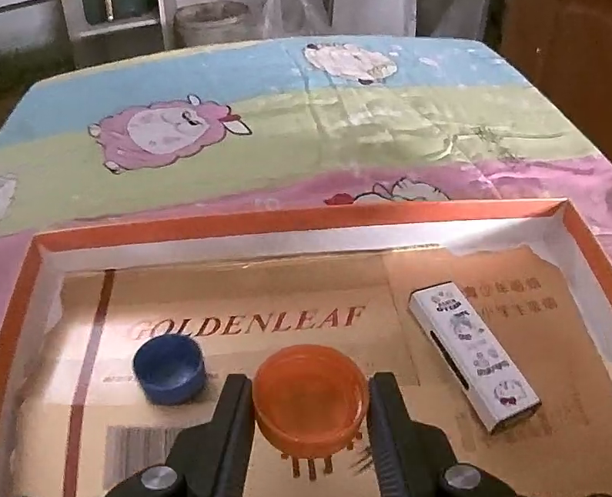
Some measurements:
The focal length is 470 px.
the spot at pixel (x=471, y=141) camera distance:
34.5 cm
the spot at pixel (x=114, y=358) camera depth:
20.3 cm
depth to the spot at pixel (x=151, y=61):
46.2 cm
